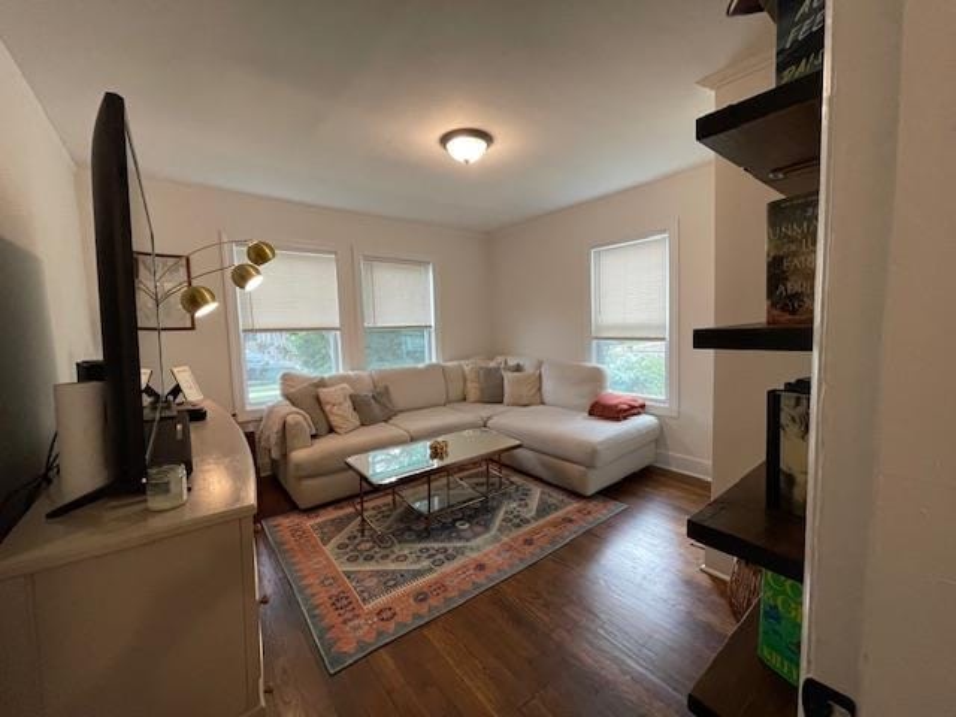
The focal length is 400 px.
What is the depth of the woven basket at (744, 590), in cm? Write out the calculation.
Edges: (752, 565), (736, 620)
Actual size: about 25.2 cm
Size in pixels = sqrt((752 - 736)^2 + (620 - 565)^2) = 57 px
Distance = focal length * actual size / size in pixels = 400 * 25.2 / 57 = 176.8 cm
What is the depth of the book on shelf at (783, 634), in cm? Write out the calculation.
Edges: (783, 576), (780, 676)
Actual size: about 18.1 cm
Size in pixels = sqrt((783 - 780)^2 + (676 - 576)^2) = 100 px
Distance = focal length * actual size / size in pixels = 400 * 18.1 / 100 = 72.4 cm
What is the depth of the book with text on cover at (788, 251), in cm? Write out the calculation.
Edges: (792, 196), (792, 323)
Actual size: about 20.6 cm
Size in pixels = 323 - 196 = 127 px
Distance = focal length * actual size / size in pixels = 400 * 20.6 / 127 = 64.9 cm
